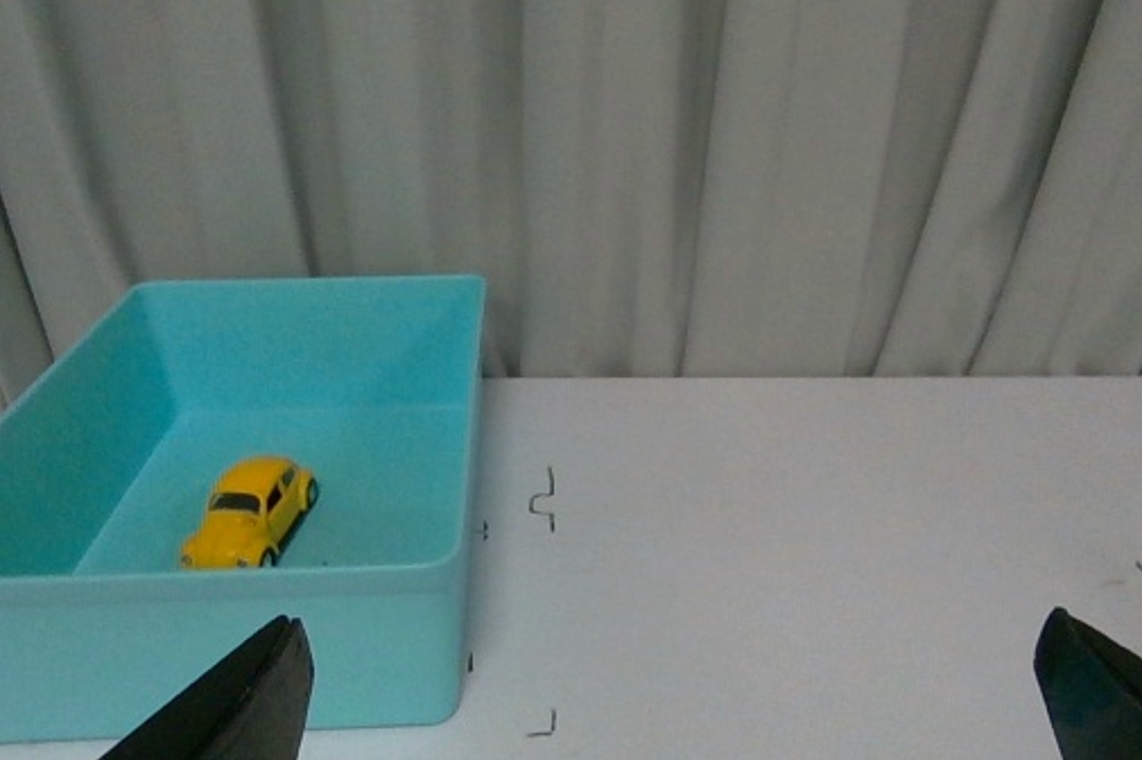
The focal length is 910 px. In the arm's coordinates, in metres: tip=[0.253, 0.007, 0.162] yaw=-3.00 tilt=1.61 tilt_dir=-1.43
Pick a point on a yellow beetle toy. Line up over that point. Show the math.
Yellow beetle toy: at (249, 510)
Where the gripper would land: below the image
Gap right in the image ≈ -0.177 m
Gap up in the image ≈ 0.316 m
Image right, in the arm's axes = (cos(yaw), sin(yaw)) = (cos(-3.00), sin(-3.00)) = (-0.990, -0.141)
Image up, in the arm's axes = (-sin(yaw), cos(yaw)) = (0.141, -0.990)
Move = gap right · image right + gap up · image up = -0.177 · (-0.990, -0.141) + 0.316 · (0.141, -0.990) = (0.220, -0.288) m
New position = tip + move = (0.253, 0.007) + (0.220, -0.288) = (0.473, -0.281) m
Distance to move = √(0.220² + (-0.288)²) = 0.362 m
Lined up before the move (within 0.02 m)? 0.362 ≥ 0.02, so no
